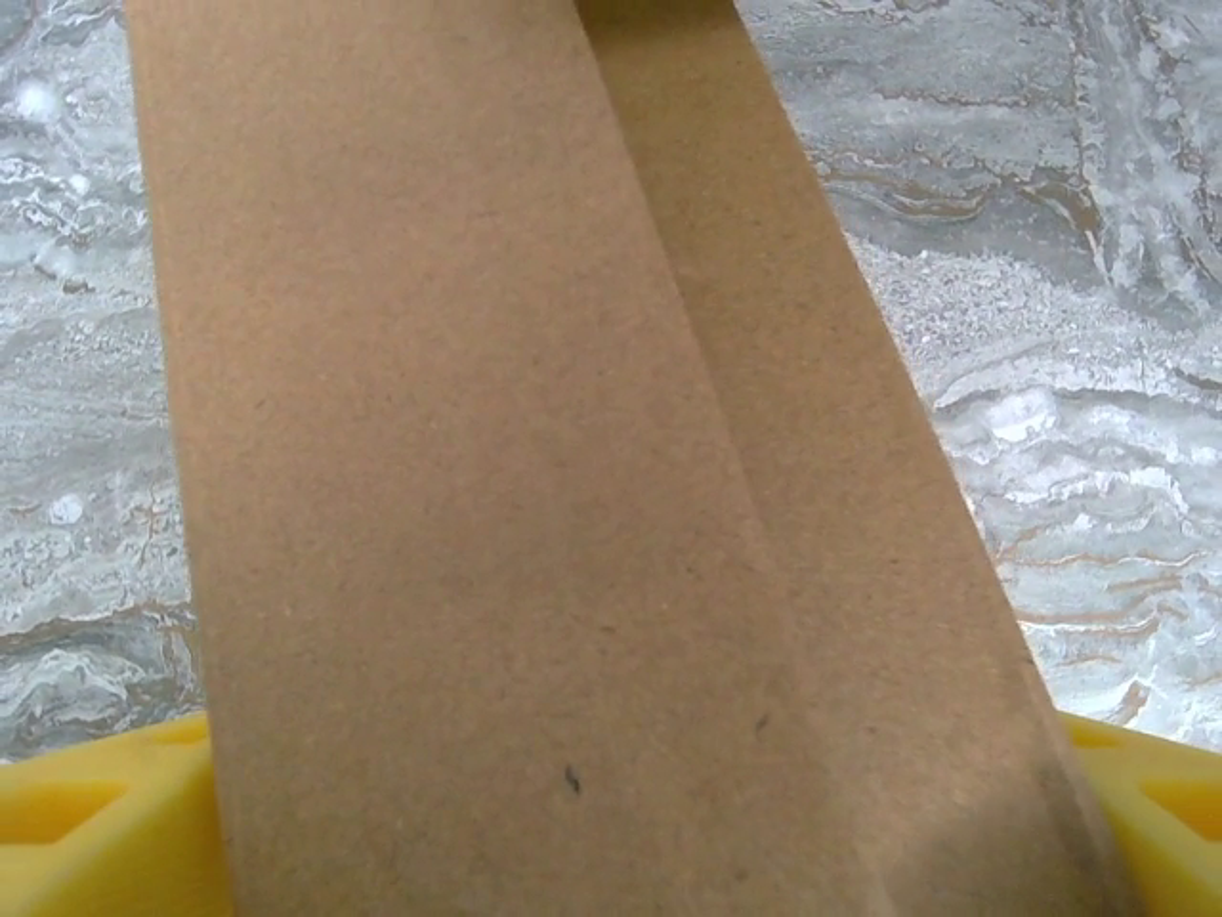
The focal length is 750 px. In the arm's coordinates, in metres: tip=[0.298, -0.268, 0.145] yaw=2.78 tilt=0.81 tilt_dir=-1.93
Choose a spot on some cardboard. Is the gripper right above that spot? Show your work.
Cardboard: at (562, 572)
Where the gripper would land: (630, 741)
Error right in the picture ≈ -0.005 m
Error up in the picture ≈ 0.014 m
Picture right, in the arm's axes = (cos(yaw), sin(yaw)) = (cos(2.78), sin(2.78)) = (-0.935, 0.354)
Picture up, in the arm's axes = (-sin(yaw), cos(yaw)) = (-0.354, -0.935)
Move = error right · picture right + error up · picture up = -0.005 · (-0.935, 0.354) + 0.014 · (-0.354, -0.935) = (0.000, -0.015) m
Goal = tip + move = (0.298, -0.268) + (0.000, -0.015) = (0.298, -0.283) m
Distance to move = √(0.000² + (-0.015)²) = 0.015 m
Lined up (within 0.02 m)? 0.015 < 0.02, so yes
